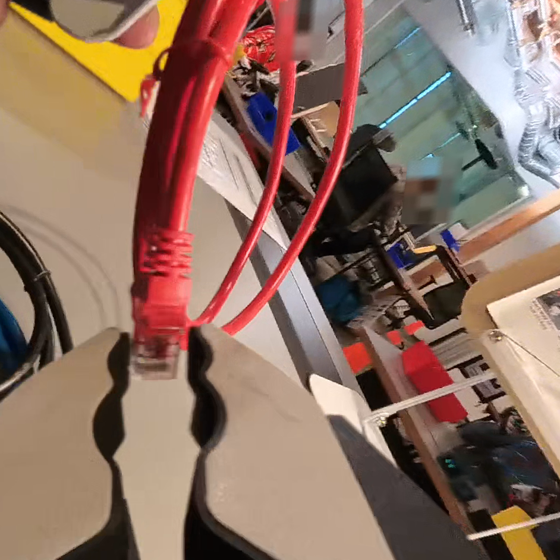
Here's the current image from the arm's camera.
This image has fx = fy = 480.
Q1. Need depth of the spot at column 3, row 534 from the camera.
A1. ~6 centimetres

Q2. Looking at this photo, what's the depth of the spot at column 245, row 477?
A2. ~8 centimetres

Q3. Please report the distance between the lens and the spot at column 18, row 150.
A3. ~30 centimetres

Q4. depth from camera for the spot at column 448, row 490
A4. ~154 centimetres

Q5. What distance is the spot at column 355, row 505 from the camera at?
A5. ~8 centimetres

